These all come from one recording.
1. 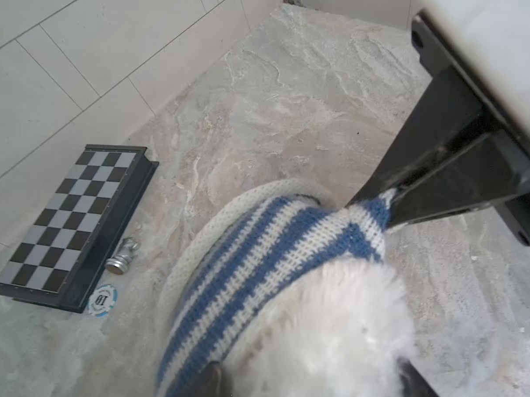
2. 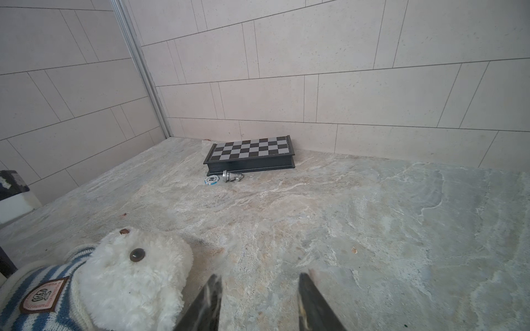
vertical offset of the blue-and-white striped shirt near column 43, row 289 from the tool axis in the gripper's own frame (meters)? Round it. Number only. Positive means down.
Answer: +0.11
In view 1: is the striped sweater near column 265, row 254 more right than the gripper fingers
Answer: no
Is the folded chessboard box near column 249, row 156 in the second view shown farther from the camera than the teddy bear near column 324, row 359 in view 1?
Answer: yes
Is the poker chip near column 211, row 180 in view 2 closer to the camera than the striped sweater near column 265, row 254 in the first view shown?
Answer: no
